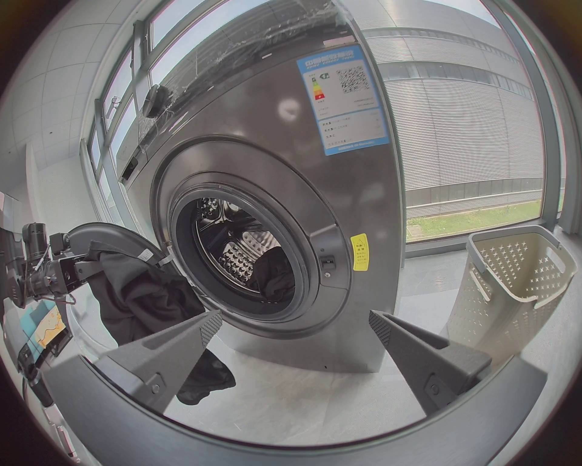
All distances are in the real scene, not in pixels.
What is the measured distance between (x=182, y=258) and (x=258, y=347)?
35.5 centimetres

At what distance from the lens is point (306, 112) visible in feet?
0.44

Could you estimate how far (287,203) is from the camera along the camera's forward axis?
0.645ft

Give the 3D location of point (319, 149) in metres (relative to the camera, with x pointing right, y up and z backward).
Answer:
(0.029, 0.086, -0.148)

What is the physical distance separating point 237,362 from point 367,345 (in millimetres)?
483

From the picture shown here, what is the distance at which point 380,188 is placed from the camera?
0.482 feet

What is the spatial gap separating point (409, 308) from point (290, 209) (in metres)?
0.63

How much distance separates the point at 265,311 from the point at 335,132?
0.37 metres

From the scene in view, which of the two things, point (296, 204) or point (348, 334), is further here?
point (348, 334)

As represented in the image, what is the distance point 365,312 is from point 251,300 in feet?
0.95

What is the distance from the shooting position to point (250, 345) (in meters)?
0.44

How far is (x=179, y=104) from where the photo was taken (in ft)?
0.50

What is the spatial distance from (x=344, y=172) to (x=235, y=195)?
5.64 inches

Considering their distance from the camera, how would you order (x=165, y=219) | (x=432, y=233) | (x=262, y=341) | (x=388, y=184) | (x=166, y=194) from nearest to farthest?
1. (x=388, y=184)
2. (x=166, y=194)
3. (x=165, y=219)
4. (x=262, y=341)
5. (x=432, y=233)

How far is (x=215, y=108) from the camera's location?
0.498 feet

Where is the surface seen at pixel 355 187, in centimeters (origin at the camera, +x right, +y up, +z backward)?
(6.6, 4.8, -15.6)

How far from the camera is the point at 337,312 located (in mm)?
260

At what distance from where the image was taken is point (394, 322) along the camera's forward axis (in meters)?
0.08

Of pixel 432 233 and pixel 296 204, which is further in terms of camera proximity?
pixel 432 233

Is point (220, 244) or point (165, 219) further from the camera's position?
point (220, 244)

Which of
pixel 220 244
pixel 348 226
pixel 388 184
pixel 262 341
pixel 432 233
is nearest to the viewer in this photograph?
pixel 388 184

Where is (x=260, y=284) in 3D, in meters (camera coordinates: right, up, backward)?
(-0.080, -0.130, -0.382)

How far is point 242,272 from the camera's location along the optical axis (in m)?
0.59
